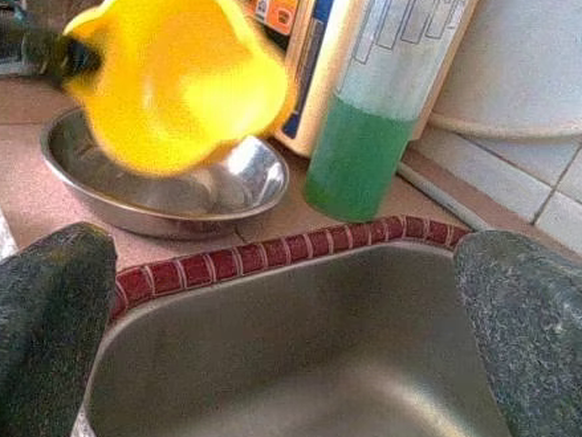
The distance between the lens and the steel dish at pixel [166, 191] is 36 cm.
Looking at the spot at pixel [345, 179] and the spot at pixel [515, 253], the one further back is the spot at pixel [345, 179].
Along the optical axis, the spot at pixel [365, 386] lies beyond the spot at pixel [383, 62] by 11 cm.
